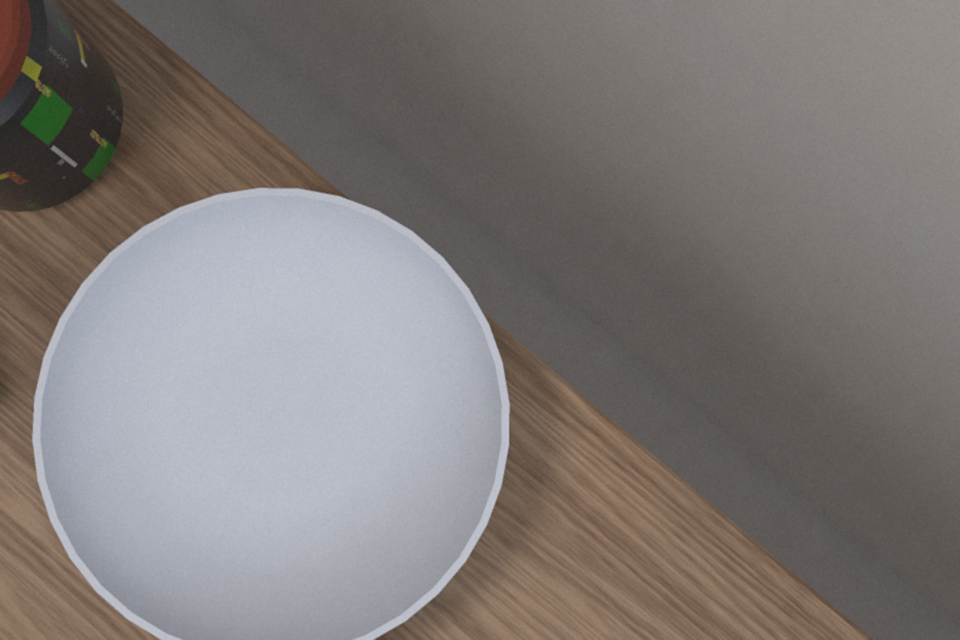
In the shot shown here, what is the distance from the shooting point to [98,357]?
513 millimetres

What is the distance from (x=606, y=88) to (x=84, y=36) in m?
0.310

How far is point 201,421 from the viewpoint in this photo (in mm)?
532

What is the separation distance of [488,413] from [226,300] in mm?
124

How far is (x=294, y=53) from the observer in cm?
131.1

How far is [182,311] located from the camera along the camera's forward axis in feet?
1.736

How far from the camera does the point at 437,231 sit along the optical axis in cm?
138.9

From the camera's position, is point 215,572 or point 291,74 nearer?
point 215,572

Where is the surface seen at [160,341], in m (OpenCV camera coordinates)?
(-0.135, 0.009, 0.528)

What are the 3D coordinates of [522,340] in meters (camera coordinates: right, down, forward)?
(0.047, 0.023, 1.379)

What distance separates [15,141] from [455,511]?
221 mm

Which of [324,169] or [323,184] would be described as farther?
[324,169]

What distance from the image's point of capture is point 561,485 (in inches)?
21.16

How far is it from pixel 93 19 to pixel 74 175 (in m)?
0.081

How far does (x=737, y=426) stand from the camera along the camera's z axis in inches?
50.92

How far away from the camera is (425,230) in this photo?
4.557 feet

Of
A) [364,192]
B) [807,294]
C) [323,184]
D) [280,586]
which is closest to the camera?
[280,586]

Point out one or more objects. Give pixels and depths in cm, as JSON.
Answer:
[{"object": "bowl", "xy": [271, 421], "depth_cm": 53.3}]
